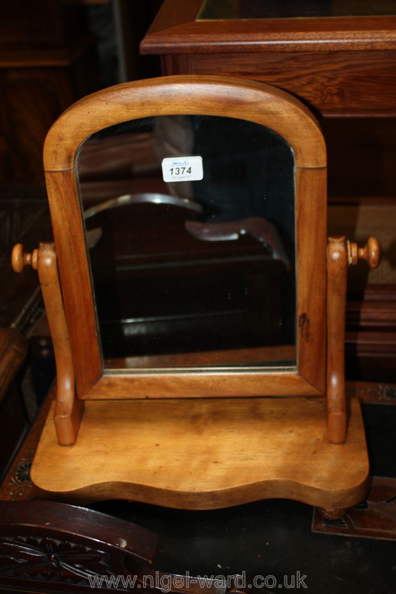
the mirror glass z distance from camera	1.46m.
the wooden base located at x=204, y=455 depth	1.45m.
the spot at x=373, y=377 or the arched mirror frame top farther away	The spot at x=373, y=377.
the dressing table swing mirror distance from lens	1.49m.
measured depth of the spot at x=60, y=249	1.36m.
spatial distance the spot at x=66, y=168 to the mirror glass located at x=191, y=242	0.22m.
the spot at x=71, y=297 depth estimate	1.39m.
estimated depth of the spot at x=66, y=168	1.31m.
